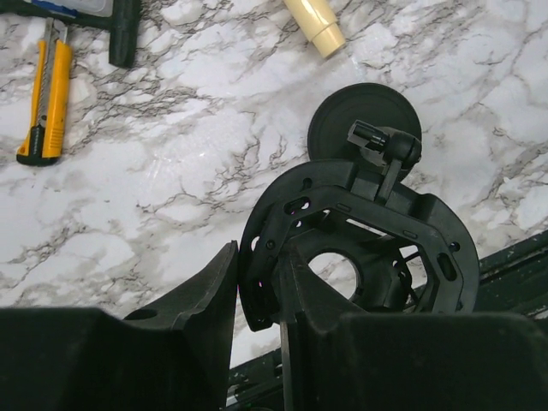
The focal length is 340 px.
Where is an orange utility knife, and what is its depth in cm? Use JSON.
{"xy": [40, 149], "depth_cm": 32.9}
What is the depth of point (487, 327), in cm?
3.3
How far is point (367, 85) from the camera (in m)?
0.318
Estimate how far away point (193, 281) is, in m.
0.099
